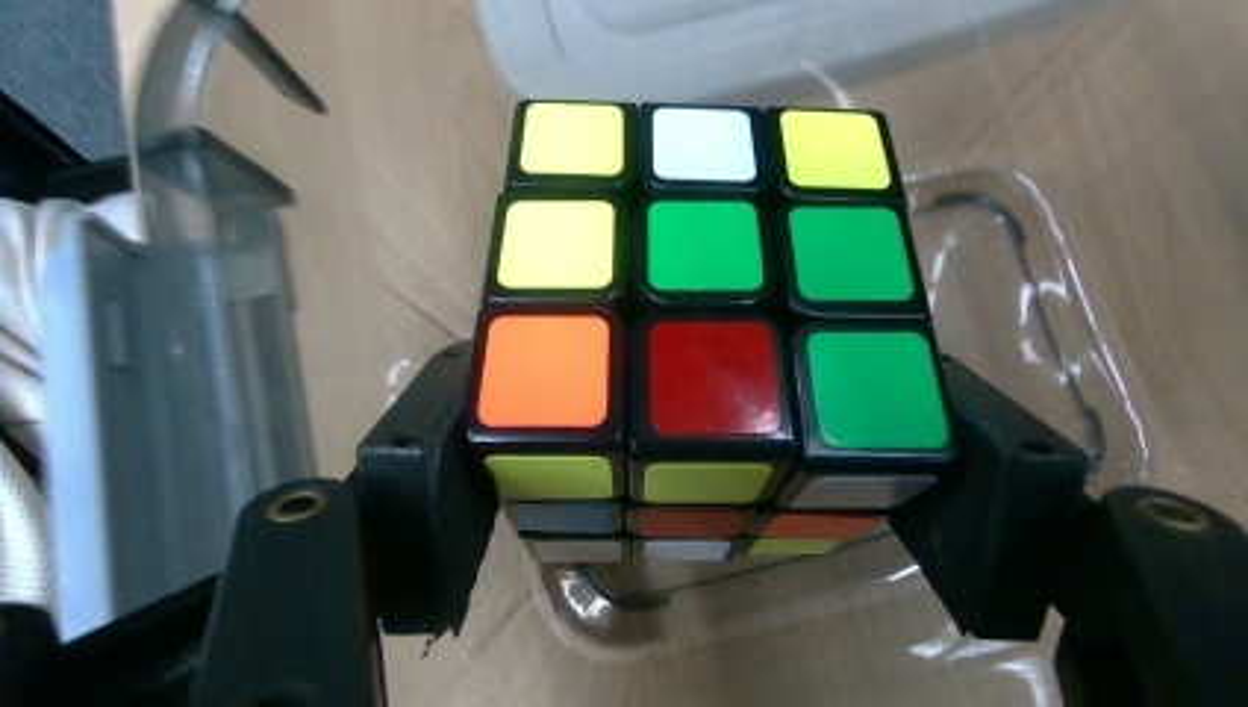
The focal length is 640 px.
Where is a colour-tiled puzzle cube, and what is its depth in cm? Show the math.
Pixel: (707, 405)
Edge pixels: (478, 331), (931, 331)
Apparent size = 931 - 478 = 453 px
True size ≈ 5.8 cm
Distance = focal length · true size / apparent size = 640 · 5.8 / 453 = 8.2 cm
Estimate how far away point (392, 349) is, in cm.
21.4
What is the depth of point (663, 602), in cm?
19.8
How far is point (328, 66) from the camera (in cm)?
23.5
